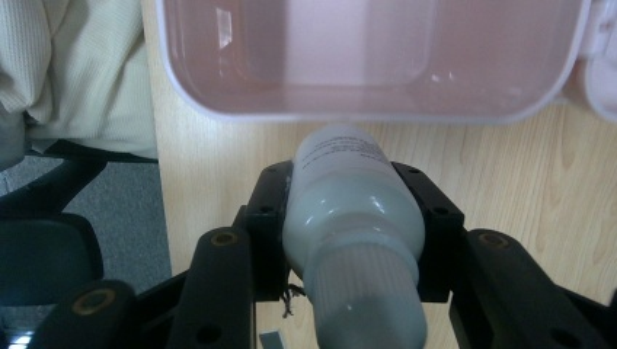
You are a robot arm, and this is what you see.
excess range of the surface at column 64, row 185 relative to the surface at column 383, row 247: 35.2 cm
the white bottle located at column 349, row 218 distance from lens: 6.7 cm
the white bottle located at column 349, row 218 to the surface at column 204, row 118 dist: 21.0 cm
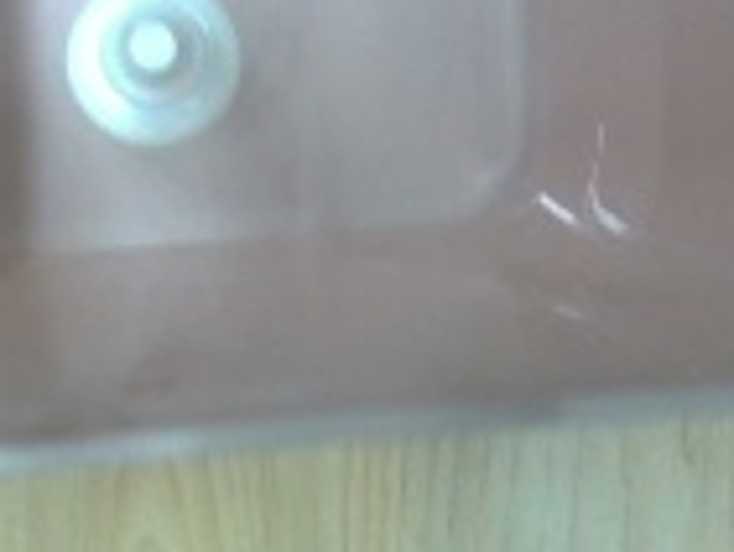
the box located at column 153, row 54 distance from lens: 23.7 cm
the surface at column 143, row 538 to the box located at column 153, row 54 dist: 11.0 cm
